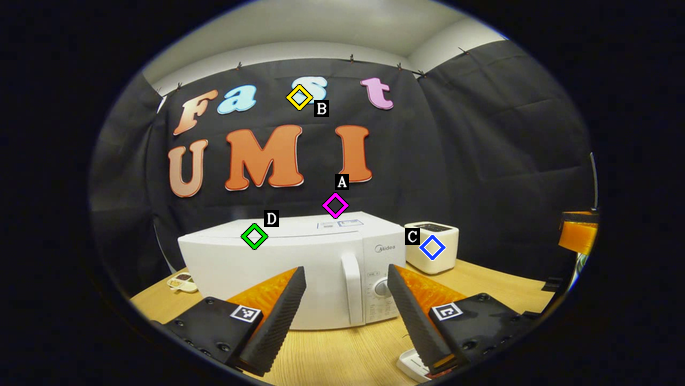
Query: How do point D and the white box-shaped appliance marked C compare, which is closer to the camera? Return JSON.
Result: {"estimate": "point D"}
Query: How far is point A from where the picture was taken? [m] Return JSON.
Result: {"estimate_m": 0.74}
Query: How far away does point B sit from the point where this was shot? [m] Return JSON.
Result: {"estimate_m": 0.74}
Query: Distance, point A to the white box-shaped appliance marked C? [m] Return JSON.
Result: {"estimate_m": 0.44}
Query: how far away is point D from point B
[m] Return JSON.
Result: {"estimate_m": 0.82}
